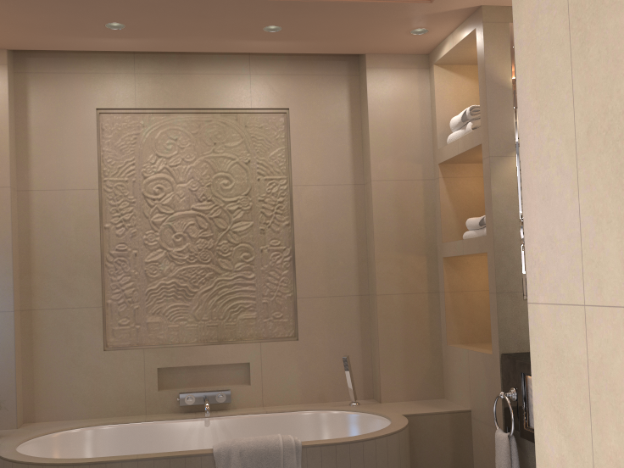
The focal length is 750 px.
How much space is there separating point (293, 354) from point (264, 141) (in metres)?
1.23

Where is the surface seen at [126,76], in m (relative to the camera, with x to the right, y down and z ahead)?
(-1.02, -0.87, 4.17)

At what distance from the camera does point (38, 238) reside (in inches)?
158

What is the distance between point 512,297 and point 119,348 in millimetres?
2088

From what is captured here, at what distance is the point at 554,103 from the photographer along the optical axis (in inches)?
52.1

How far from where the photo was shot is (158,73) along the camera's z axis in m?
4.20

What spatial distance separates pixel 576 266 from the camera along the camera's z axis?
1.26m

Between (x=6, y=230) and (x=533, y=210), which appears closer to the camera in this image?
(x=533, y=210)

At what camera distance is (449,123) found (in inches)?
167

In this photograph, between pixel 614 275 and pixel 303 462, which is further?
pixel 303 462

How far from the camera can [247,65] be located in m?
4.30

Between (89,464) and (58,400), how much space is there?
110cm

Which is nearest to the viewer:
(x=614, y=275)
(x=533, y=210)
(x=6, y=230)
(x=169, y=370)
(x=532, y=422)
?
(x=614, y=275)

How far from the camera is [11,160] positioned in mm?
3911

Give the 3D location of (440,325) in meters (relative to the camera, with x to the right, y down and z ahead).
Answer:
(0.73, 0.52, 4.24)

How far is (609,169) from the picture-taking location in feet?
3.81

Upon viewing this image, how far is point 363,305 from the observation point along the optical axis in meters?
4.32

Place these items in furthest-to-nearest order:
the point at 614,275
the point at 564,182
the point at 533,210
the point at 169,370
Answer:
the point at 169,370, the point at 533,210, the point at 564,182, the point at 614,275

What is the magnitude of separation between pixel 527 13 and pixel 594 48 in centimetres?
25

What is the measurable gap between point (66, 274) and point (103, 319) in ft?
1.03

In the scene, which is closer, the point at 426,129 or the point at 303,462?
the point at 303,462

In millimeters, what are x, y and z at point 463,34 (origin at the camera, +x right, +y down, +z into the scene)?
(762, -1005, 3824)

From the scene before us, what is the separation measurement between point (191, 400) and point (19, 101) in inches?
73.2
